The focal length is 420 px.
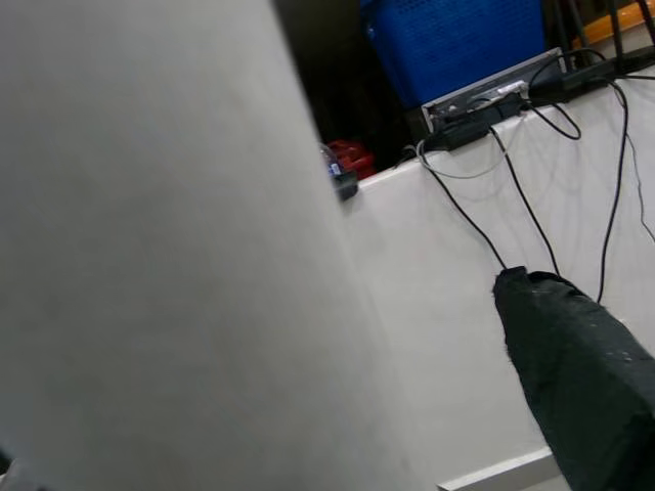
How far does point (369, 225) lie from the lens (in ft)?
2.444

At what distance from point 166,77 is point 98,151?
19 millimetres

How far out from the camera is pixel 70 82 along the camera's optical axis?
0.073 metres

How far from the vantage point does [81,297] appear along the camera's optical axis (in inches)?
3.13

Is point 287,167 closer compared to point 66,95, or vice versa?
point 66,95

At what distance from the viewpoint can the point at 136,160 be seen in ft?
0.253

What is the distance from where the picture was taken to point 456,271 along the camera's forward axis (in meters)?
0.765

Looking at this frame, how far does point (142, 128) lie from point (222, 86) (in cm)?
1.8

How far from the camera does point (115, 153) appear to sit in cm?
7.6

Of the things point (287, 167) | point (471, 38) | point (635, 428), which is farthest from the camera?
point (471, 38)

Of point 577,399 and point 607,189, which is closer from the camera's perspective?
point 577,399

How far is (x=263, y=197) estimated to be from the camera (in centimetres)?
8.9

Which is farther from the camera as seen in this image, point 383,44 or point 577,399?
point 383,44

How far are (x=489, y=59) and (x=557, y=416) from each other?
1.031 meters

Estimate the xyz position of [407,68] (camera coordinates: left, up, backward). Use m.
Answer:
(-0.177, 0.392, -0.939)

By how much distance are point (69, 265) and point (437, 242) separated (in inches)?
28.22

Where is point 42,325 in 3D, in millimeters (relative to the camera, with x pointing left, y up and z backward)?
(56, -17, -81)

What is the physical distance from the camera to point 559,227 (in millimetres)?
746

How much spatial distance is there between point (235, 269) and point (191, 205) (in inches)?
0.61

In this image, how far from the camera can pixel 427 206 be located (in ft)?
2.418

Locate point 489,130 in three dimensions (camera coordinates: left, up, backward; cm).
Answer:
(-27.2, 18.9, -70.6)

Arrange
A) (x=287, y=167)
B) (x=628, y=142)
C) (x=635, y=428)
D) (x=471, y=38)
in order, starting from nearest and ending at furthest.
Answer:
(x=635, y=428)
(x=287, y=167)
(x=628, y=142)
(x=471, y=38)
